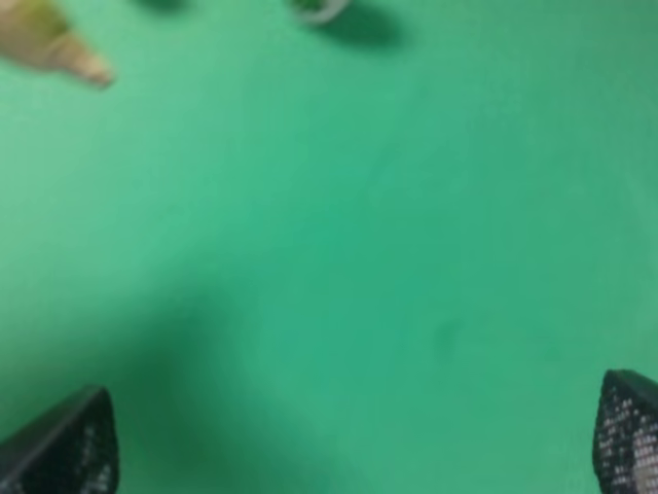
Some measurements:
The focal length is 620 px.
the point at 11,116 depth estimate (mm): 525
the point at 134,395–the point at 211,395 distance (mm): 47
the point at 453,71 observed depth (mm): 536
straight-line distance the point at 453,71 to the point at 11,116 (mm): 372
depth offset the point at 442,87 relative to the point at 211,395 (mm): 147
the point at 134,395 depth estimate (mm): 380
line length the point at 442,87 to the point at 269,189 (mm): 175
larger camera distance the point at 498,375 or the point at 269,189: point at 269,189
